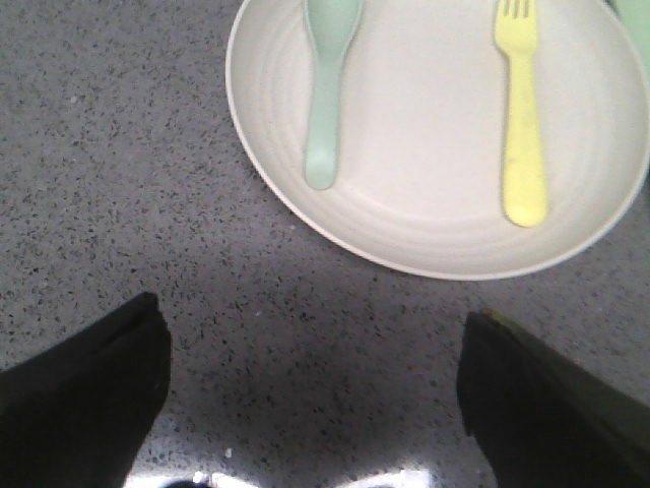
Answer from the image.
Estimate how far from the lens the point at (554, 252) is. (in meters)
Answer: Maybe 0.237 m.
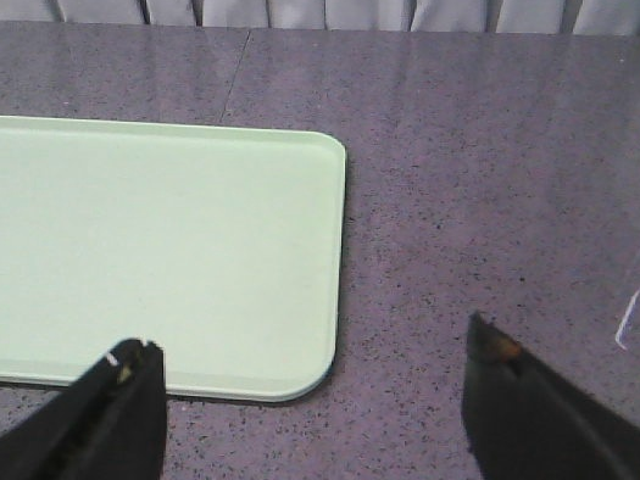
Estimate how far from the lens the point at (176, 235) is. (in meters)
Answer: Maybe 0.424 m.
